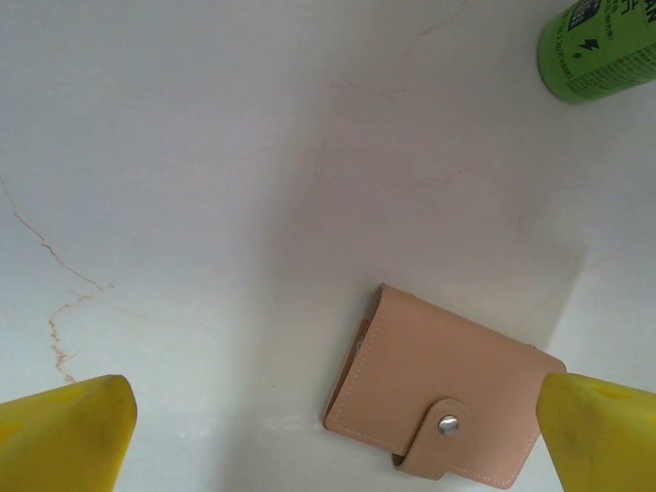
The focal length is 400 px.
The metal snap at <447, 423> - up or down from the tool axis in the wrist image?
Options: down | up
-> down
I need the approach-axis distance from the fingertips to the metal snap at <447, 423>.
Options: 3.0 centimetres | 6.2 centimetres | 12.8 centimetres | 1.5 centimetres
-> 6.2 centimetres
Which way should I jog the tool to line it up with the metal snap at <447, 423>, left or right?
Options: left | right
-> right
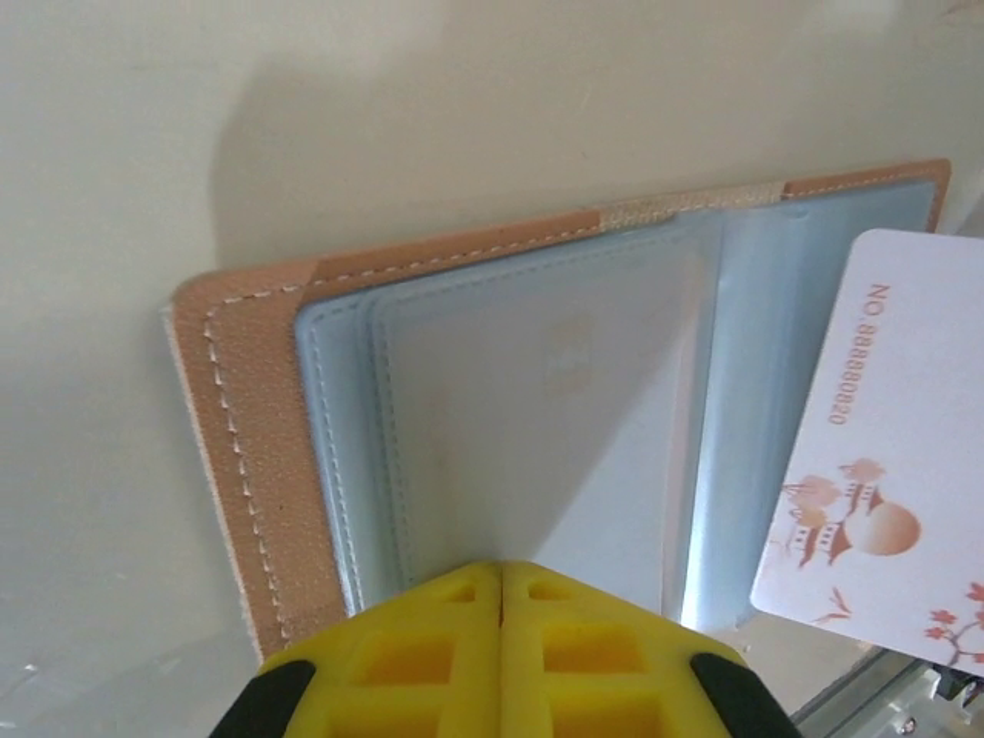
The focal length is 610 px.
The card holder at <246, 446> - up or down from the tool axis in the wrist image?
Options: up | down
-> up
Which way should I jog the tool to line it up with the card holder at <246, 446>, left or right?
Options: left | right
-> left
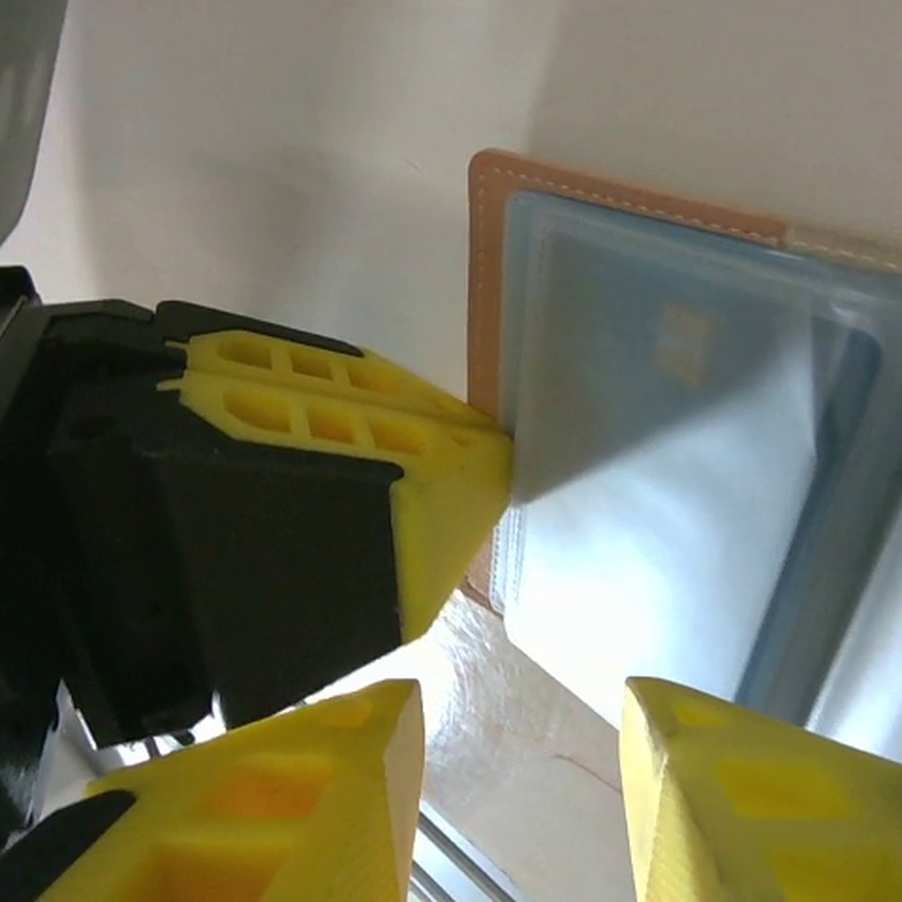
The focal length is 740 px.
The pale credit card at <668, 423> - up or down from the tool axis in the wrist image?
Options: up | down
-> up
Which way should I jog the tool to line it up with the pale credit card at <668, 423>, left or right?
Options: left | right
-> right
